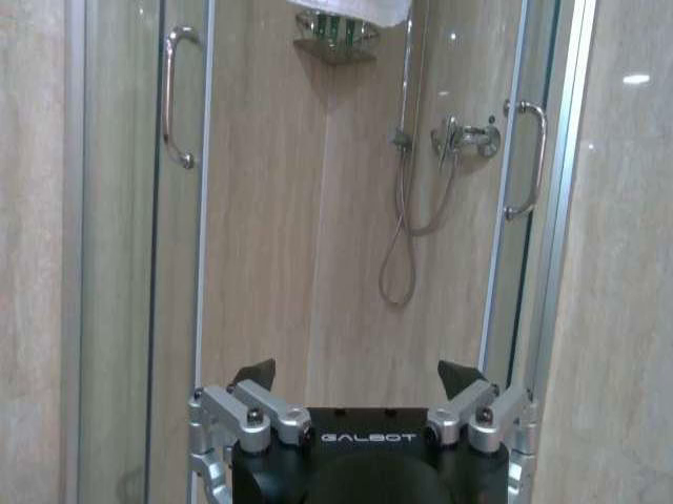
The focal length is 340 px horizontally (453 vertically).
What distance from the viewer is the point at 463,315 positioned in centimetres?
96.5

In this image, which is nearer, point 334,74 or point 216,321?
point 216,321

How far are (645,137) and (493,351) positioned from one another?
18.68 inches

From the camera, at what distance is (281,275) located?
4.033 ft

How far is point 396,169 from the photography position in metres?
1.110

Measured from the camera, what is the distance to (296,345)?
1314 millimetres

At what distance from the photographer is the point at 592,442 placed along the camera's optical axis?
75.7 cm

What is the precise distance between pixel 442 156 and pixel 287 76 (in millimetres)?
551

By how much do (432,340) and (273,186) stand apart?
2.103ft

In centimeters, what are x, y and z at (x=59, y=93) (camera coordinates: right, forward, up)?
(-58.5, 72.0, 25.5)

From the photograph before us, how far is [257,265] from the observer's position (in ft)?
3.809

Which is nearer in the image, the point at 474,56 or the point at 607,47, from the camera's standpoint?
the point at 607,47

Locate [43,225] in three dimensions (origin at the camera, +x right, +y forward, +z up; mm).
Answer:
(-628, 731, 49)

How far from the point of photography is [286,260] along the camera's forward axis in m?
1.258

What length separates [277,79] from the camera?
1.128 meters

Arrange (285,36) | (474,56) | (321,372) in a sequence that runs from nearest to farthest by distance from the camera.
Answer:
(474,56) → (285,36) → (321,372)

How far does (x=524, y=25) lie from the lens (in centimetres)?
49.6

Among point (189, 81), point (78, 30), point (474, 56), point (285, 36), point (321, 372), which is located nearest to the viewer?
point (189, 81)

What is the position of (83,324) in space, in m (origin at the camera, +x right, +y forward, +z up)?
(-0.579, 0.779, -0.118)

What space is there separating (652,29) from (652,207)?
26.0 centimetres

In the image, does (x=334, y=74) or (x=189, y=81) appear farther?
(x=334, y=74)

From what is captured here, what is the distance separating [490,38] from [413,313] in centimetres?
60.8

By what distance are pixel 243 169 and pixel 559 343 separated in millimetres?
927
